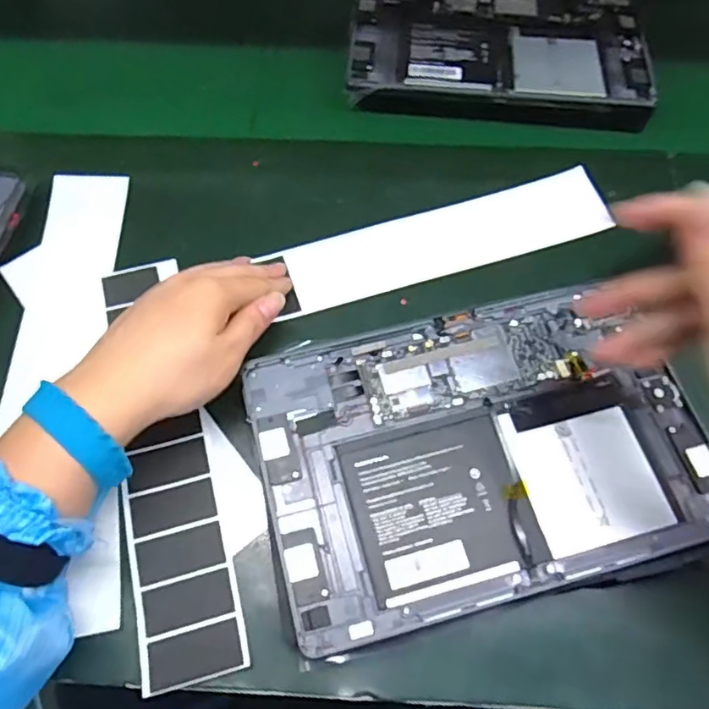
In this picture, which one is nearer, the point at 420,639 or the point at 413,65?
the point at 420,639

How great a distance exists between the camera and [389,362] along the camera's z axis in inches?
13.99

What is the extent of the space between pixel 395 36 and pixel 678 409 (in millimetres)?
382

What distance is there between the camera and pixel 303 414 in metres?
0.339

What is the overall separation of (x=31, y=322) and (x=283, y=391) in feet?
0.632

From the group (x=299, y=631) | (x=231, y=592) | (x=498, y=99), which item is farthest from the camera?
(x=498, y=99)

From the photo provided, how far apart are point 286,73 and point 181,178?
0.135m

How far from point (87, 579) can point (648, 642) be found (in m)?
0.315

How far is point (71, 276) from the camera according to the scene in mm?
408

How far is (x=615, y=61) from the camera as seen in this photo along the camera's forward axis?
0.493 meters

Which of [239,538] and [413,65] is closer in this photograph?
[239,538]

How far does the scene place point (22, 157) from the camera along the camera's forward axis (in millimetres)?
433

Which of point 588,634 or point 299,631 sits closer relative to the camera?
point 299,631

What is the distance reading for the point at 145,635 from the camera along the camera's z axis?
0.309 metres

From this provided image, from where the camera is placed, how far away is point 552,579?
306 millimetres

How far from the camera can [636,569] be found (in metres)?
0.312

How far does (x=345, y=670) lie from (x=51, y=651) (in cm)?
14.9

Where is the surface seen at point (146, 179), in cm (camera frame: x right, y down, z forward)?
(-16.4, -13.7, 44.5)

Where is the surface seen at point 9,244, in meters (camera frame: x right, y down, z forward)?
(-0.247, -0.078, 0.401)

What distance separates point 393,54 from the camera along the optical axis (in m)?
0.492

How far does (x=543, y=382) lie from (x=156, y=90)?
1.318ft

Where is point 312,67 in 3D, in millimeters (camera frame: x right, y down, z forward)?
(-36, -248, 493)

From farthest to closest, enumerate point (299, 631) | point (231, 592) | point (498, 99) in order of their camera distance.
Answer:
1. point (498, 99)
2. point (231, 592)
3. point (299, 631)
